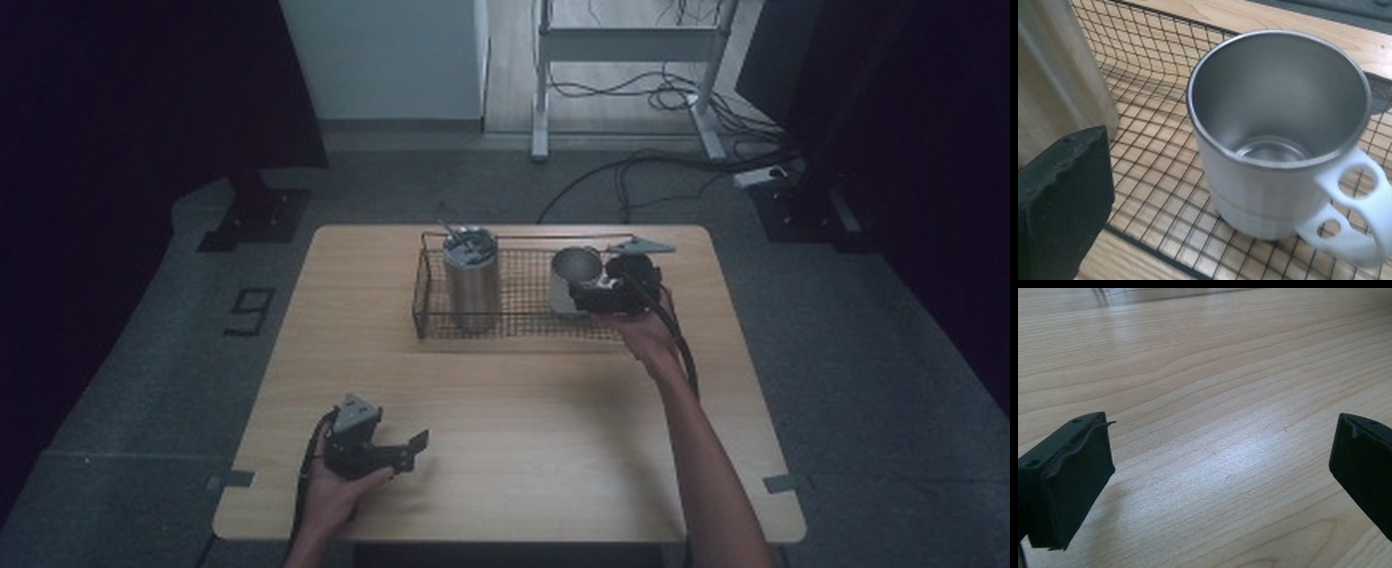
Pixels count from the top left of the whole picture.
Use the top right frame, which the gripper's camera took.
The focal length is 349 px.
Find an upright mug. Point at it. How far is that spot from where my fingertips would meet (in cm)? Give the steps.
Where the fingertips would meet: at (1260, 141), depth ≈ 11.2 cm
Upright mug: at (1279, 128), depth ≈ 23.8 cm
Ahead = object depth - fingertip depth = 23.8 - 11.2 = 12.6 cm
Right of the fingertips ≈ 2.3 cm
Down from the fingertips ≈ -0.1 cm
Total distance = √(ahead² + right² + down²) = √(12.6² + 2.3² + (-0.1)²) = 12.8 cm
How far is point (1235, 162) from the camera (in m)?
0.14
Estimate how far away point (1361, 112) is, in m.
0.16
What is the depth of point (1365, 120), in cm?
15.0
